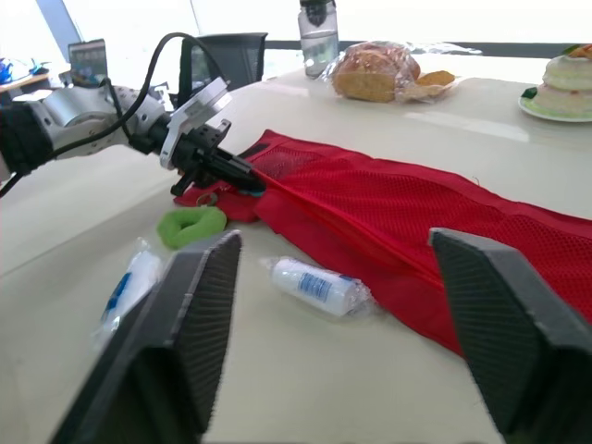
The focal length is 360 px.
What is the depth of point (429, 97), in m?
0.568
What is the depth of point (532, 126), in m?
0.456
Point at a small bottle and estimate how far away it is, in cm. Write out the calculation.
Pixel: (317, 18)
Opposite edges: (301, 39), (338, 37)
Size in pixels = sqrt((338 - 301)^2 + (39 - 37)^2) = 37 px
Physical size ≈ 8.0 cm
Distance from the camera = focal length * physical size / size in pixels = 360 * 8.0 / 37 = 77.8 cm
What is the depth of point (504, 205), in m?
0.319
